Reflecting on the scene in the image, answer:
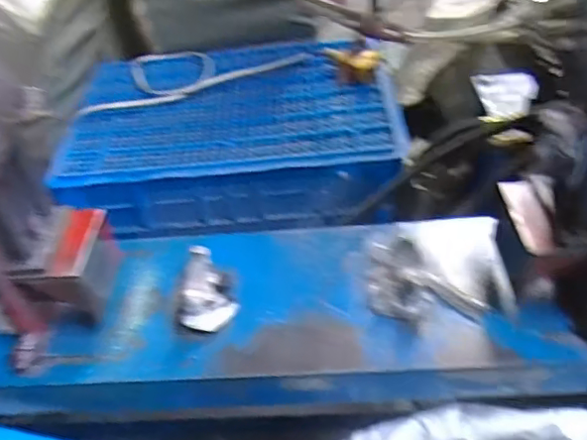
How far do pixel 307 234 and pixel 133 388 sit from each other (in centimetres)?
26.9

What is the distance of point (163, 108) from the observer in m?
1.125

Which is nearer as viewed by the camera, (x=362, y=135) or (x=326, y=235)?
(x=326, y=235)

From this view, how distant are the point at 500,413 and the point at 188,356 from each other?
1.049 feet

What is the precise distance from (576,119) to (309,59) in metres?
0.832

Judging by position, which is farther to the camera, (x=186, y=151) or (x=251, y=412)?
(x=186, y=151)

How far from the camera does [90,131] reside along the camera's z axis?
1064 mm

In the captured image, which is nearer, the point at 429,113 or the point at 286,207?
the point at 286,207

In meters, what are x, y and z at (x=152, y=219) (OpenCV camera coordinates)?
(-0.273, -0.001, 1.094)

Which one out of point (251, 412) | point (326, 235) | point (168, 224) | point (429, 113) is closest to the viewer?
point (326, 235)

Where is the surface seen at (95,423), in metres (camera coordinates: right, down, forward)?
(-0.339, 0.349, 0.969)

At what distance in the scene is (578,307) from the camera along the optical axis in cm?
53.7

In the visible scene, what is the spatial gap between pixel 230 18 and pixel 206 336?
2.794 feet

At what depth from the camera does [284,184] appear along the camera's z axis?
1.035 meters

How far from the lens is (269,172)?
1012 mm

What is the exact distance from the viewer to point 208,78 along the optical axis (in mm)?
1177

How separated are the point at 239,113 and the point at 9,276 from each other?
2.151 ft

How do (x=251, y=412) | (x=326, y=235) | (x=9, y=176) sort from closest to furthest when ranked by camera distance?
1. (x=9, y=176)
2. (x=326, y=235)
3. (x=251, y=412)

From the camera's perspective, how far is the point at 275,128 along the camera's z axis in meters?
1.060

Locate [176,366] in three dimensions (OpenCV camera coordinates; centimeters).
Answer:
(-11.5, 14.4, 55.8)

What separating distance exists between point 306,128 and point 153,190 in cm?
30.2

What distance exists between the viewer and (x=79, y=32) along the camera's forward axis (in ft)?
3.308

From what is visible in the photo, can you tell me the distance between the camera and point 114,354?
56.7 centimetres
